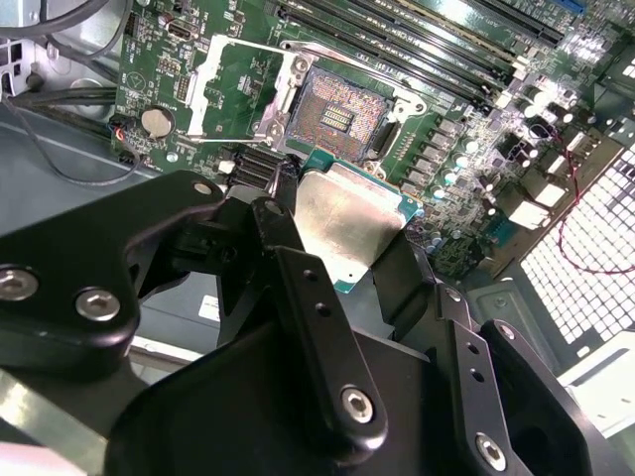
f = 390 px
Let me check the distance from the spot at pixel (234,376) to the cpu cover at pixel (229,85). 229 mm.
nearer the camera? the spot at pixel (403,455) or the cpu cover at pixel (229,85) The spot at pixel (403,455).
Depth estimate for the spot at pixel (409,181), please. 290 mm.
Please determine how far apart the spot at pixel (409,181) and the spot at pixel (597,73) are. 133 mm.
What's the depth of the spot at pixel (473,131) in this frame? 270 mm.
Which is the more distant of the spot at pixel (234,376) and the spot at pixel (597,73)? The spot at pixel (597,73).
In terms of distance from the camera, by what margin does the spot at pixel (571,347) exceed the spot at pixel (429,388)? 140 mm.
